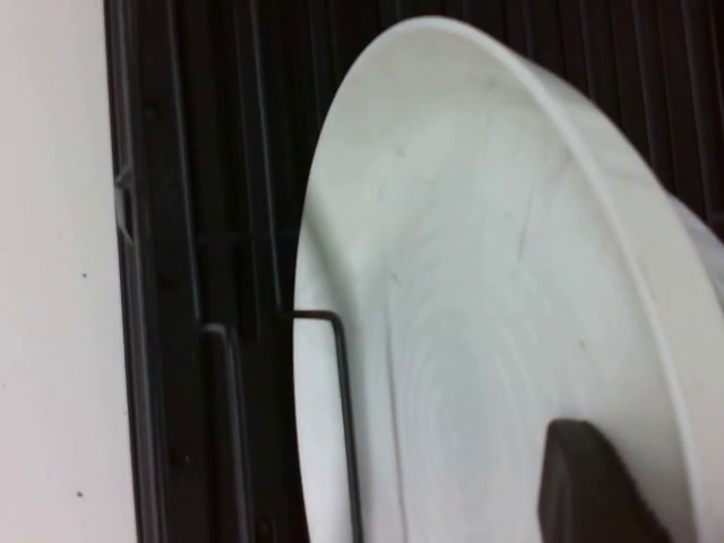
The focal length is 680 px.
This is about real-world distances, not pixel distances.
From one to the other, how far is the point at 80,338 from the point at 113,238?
0.040 metres

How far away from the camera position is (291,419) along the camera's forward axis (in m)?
0.255

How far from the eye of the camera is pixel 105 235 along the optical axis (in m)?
0.264

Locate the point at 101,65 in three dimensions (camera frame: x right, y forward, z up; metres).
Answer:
(-0.100, 0.267, 0.085)

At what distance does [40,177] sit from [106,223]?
0.028m

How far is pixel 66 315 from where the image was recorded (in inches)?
10.14

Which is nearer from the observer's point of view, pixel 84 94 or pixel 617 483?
pixel 617 483

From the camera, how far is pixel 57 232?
25.8 centimetres

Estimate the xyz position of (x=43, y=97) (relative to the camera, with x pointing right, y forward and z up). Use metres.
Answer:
(-0.118, 0.259, 0.071)

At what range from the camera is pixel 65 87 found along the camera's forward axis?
0.859ft

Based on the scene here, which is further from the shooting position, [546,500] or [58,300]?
[58,300]

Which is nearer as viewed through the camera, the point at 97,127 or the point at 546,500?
the point at 546,500

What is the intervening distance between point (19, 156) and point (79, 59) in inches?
1.73

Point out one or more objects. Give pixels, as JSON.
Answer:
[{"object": "plate", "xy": [475, 283]}]

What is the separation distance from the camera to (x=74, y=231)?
260 mm

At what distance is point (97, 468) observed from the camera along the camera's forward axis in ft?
0.847

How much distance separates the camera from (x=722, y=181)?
0.336 metres

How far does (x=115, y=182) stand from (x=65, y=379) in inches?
2.97
